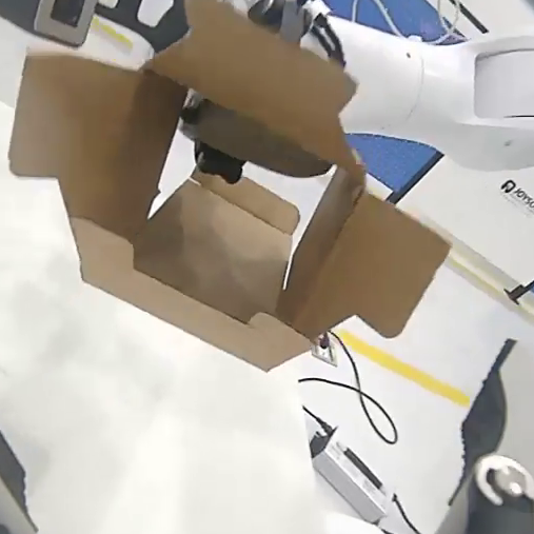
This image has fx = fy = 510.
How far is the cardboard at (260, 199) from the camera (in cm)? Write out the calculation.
Physical size ~ 12.8 cm
Edge pixels: (24, 70), (425, 290)
Size in the image = sqrt((425 - 24)**2 + (290 - 70)**2) = 457 px
Distance from the camera = focal length * physical size / size in the image = 510 * 12.8 / 457 = 14.3 cm
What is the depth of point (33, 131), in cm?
13.8
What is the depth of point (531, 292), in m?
3.971
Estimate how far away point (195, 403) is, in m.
0.452
